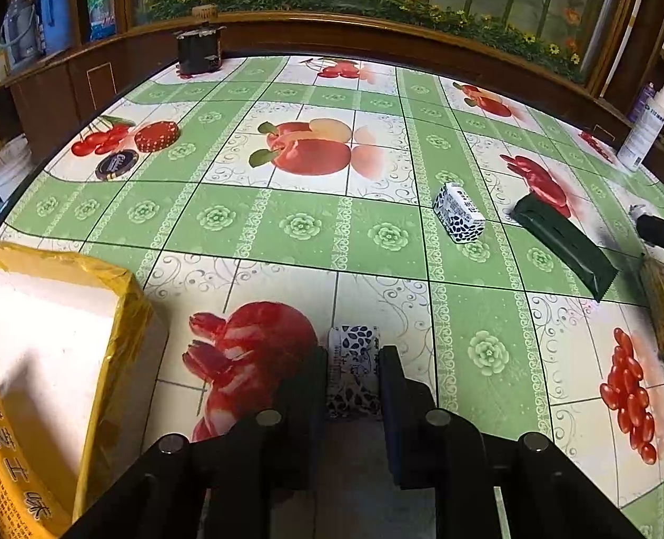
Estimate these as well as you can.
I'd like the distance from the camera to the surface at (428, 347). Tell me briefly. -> The surface at (428, 347) is at a depth of 14 centimetres.
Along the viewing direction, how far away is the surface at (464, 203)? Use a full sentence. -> The surface at (464, 203) appears at a camera distance of 17 centimetres.
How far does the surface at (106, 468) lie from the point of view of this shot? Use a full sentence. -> The distance between the lens and the surface at (106, 468) is 7 centimetres.
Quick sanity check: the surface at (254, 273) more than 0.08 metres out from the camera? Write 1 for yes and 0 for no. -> 1
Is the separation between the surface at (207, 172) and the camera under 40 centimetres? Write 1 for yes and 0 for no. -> 1
